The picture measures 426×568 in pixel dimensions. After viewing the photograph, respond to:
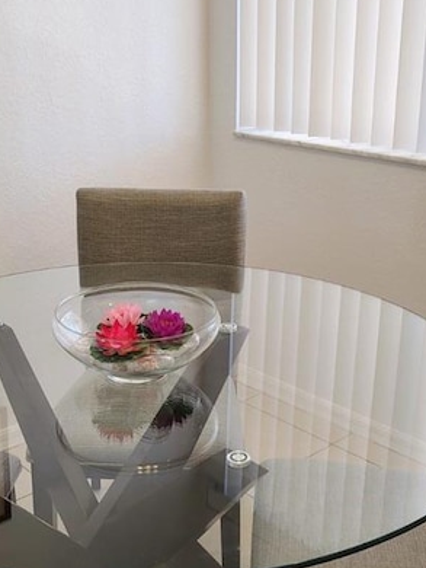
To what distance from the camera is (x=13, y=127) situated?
8.59 feet

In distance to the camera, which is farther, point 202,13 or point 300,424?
point 202,13

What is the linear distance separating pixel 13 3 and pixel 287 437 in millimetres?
1682

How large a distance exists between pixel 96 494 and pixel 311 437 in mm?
425

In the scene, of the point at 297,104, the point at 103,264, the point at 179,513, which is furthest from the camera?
the point at 297,104

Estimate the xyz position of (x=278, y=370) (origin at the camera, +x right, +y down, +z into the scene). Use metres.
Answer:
(0.14, 0.18, 1.80)

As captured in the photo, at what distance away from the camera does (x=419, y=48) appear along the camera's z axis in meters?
2.46

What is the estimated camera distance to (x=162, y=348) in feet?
5.22

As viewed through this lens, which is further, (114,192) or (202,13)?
(202,13)

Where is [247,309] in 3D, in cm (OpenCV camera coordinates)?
(8, 6, 204)

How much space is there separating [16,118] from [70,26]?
0.35 m

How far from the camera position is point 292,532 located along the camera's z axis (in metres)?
1.29

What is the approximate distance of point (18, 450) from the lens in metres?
1.48

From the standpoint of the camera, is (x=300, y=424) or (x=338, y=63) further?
(x=338, y=63)

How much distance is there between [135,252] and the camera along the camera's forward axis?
92.3 inches

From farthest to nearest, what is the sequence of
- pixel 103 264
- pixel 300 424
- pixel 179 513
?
1. pixel 103 264
2. pixel 300 424
3. pixel 179 513

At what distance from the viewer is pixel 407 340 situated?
1.88 m

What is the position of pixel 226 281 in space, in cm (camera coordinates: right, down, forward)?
(3, -1, 216)

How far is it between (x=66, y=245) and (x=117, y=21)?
31.1 inches

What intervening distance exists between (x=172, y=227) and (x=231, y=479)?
3.46 feet

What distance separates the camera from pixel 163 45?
9.64 ft

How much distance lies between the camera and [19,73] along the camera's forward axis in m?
2.58

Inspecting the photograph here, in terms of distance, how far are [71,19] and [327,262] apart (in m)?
1.19
